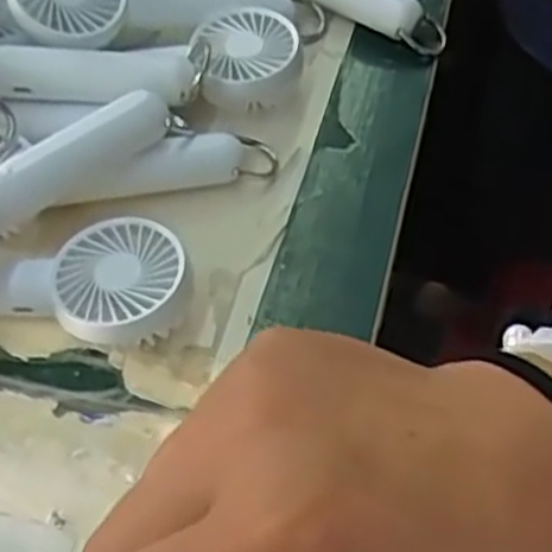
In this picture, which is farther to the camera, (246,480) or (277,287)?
(277,287)

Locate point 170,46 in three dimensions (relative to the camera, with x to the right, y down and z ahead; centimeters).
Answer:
(-5.3, -11.6, 44.9)

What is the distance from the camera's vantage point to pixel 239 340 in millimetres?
386

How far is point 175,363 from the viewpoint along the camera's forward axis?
1.250ft

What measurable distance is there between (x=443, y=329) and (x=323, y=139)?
0.729 m

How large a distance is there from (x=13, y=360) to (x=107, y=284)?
0.182 ft

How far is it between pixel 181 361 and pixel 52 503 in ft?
0.246

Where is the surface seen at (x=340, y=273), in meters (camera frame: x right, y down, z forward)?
(0.030, -0.001, 0.407)

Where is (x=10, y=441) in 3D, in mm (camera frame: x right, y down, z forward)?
(-105, 65, 363)

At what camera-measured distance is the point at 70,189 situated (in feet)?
1.312

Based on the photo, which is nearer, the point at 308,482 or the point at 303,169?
the point at 308,482

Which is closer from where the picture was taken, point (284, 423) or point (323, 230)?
point (284, 423)

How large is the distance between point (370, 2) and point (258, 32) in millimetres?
74

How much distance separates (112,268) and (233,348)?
0.061m

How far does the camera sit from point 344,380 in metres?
0.201

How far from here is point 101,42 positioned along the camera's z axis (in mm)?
446

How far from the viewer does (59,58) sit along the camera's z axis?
42.9 centimetres

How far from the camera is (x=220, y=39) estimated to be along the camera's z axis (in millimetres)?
448

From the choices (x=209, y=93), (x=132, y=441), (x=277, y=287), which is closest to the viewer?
(x=132, y=441)

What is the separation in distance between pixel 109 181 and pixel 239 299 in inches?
3.20

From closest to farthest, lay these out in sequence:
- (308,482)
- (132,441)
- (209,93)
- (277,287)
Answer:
(308,482), (132,441), (277,287), (209,93)

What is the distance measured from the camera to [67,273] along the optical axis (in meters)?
0.373

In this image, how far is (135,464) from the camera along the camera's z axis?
0.357 meters
